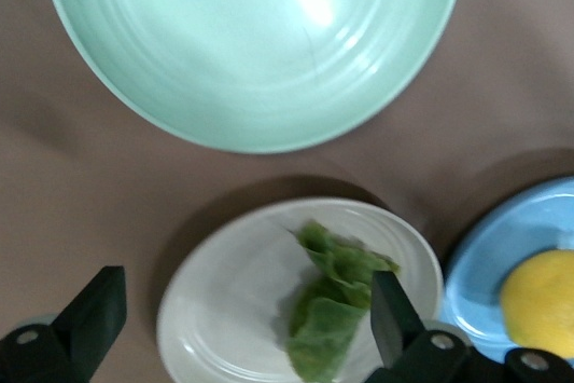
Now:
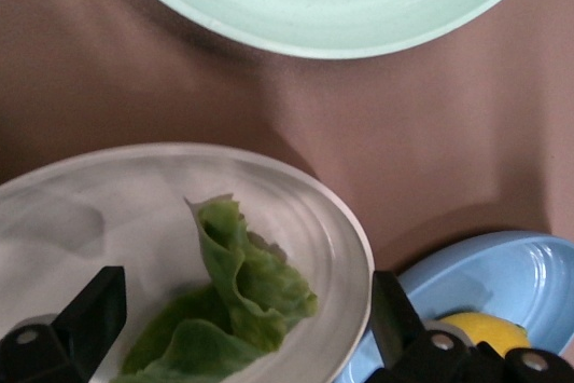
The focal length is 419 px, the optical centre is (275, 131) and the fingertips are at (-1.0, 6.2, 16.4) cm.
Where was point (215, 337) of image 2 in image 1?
[333, 306]
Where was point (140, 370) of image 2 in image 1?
[297, 334]
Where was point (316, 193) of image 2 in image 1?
[368, 210]
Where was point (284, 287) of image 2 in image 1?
[368, 266]
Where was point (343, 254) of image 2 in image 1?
[403, 235]
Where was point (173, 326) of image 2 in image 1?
[307, 304]
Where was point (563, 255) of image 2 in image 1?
out of view
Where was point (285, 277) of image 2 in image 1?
[367, 260]
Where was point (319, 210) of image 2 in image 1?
[377, 216]
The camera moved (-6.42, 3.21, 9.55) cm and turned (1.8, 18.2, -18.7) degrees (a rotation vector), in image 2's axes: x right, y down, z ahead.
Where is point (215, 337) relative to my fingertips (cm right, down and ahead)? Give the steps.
In image 1: (333, 306)
Lens distortion: small
With the camera's turn undone = (333, 306) rotated by (-1.8, -18.2, 18.7) degrees = (136, 314)
Shift in x = 136 - 215 = -79 px
Pixels from centre = 136 - 275 = -139 px
Depth = (focal length * move right - pixels from centre * move ahead) / shift = (419 * (-6.42) - (-139) * 9.55) / (-79) = (-2689.98 - (-1327.45)) / (-79) = -1362.53 / (-79) = 17.2 cm
Right of the camera = (x - centre x) * depth / focal length = (215 - 275) * 17.2 / 419 = -2.5 cm
Down from the camera = (y - centre y) * depth / focal length = (337 - 131) * 17.2 / 419 = 8.5 cm
From the fingertips = (right, down, depth) - fingertips = (-2.5, 8.5, 17.2) - (-1.0, 6.2, 16.4) = (-1.5, 2.3, 0.8) cm
Between the fingers? no
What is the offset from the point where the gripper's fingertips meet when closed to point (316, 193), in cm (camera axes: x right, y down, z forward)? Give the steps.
In image 1: (368, 210)
Lens distortion: small
With the camera's turn undone = (368, 210) rotated by (-1.8, -18.2, 18.7) degrees = (203, 227)
Shift in x = 203 - 316 = -113 px
Pixels from centre = 203 - 275 = -72 px
Depth = (focal length * move right - pixels from centre * move ahead) / shift = (419 * (-6.42) - (-72) * 9.55) / (-113) = (-2689.98 - (-687.6)) / (-113) = -2002.38 / (-113) = 17.7 cm
Right of the camera = (x - centre x) * depth / focal length = (316 - 275) * 17.7 / 419 = 1.7 cm
Down from the camera = (y - centre y) * depth / focal length = (193 - 131) * 17.7 / 419 = 2.6 cm
From the fingertips = (right, down, depth) - fingertips = (1.7, 2.6, 17.7) - (-1.0, 6.2, 16.4) = (2.7, -3.6, 1.3) cm
Between the fingers? no
